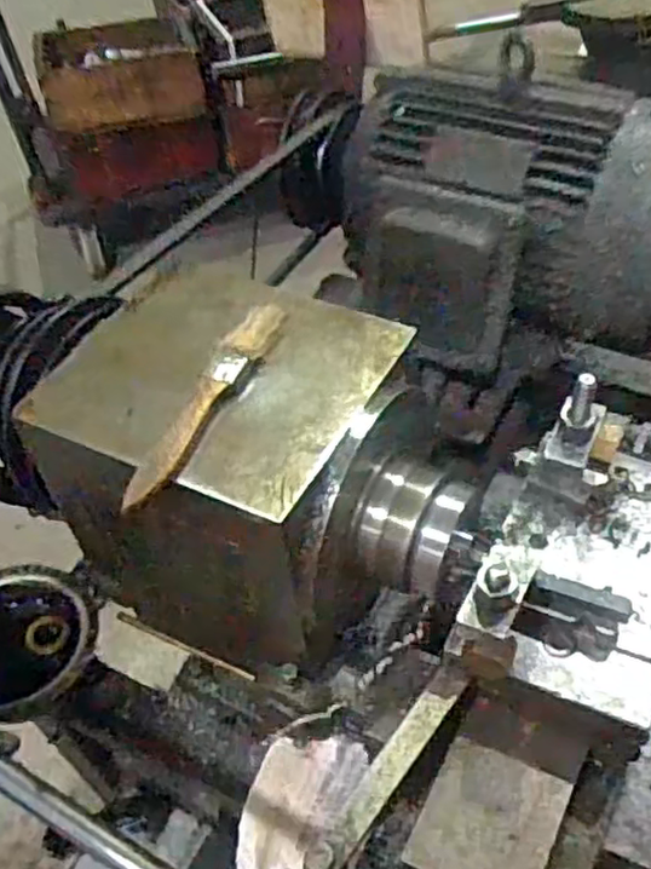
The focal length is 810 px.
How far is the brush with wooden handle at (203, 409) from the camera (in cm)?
42.9
